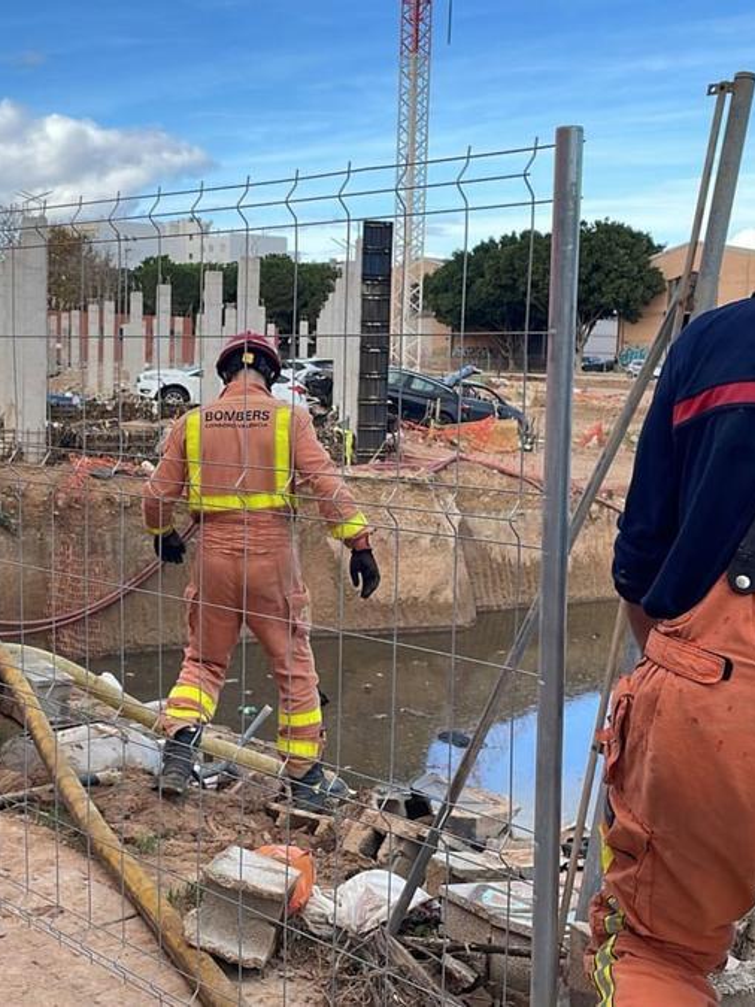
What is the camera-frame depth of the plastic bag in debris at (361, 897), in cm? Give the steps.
Edges: (308, 925), (420, 888)
Actual span parallel to the image plane ~ 33.6 cm
Span in the image = sqrt((420 - 308)**2 + (925 - 888)**2) = 118 px
Focal length ~ 1230 px
Distance from the camera = focal length * actual span / span in the image = 1230 * 33.6 / 118 = 350.2 cm
